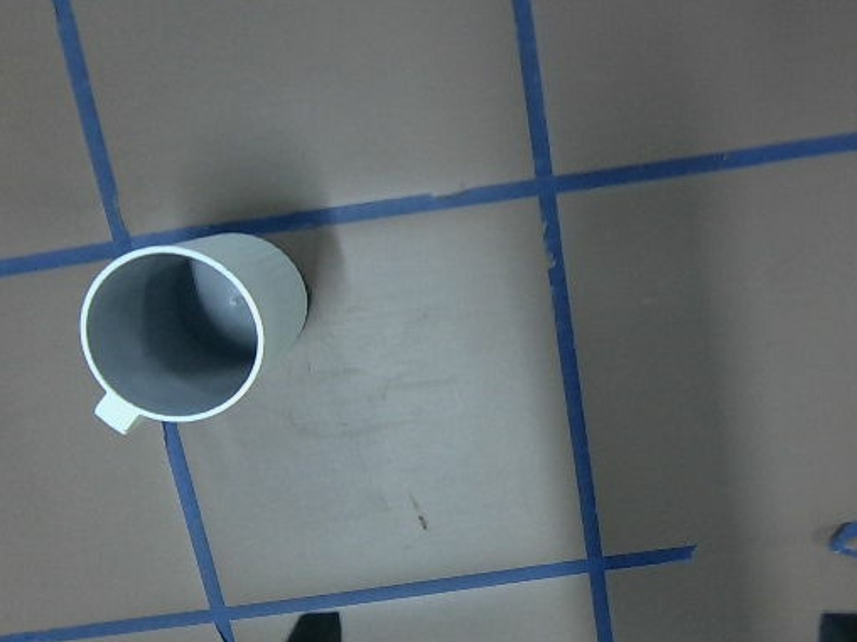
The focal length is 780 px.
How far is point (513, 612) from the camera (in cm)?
50.1
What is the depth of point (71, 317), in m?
0.45
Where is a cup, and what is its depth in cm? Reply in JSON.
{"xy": [184, 322], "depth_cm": 45.1}
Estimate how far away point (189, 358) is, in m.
0.43
